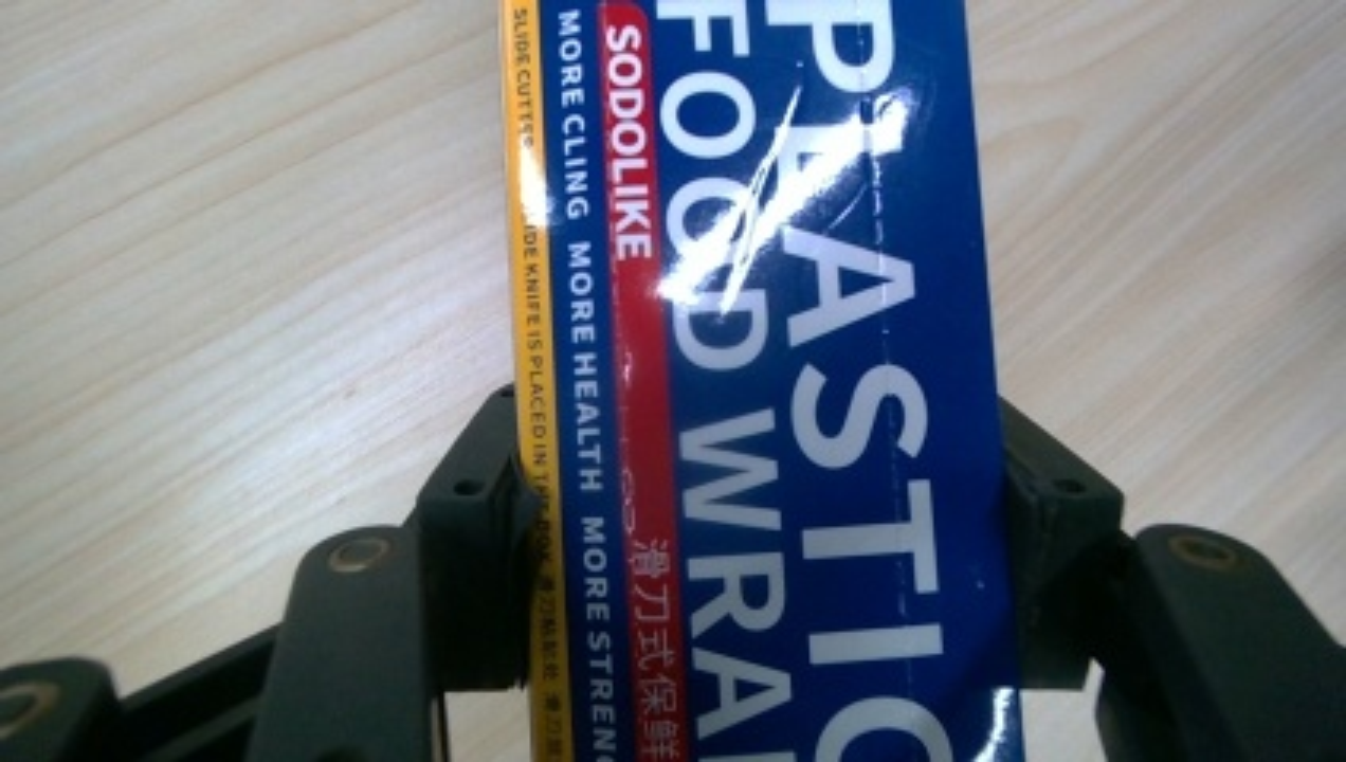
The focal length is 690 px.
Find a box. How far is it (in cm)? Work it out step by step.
Pixel: (760, 427)
Edges: (517, 391), (993, 368)
Apparent size = √((993 - 517)² + (391 - 368)²) = 477 px
True size ≈ 5.6 cm
Distance = focal length × true size / apparent size = 690 × 5.6 / 477 = 8.1 cm
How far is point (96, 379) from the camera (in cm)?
16.6
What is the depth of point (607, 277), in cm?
8.1
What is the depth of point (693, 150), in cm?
8.1
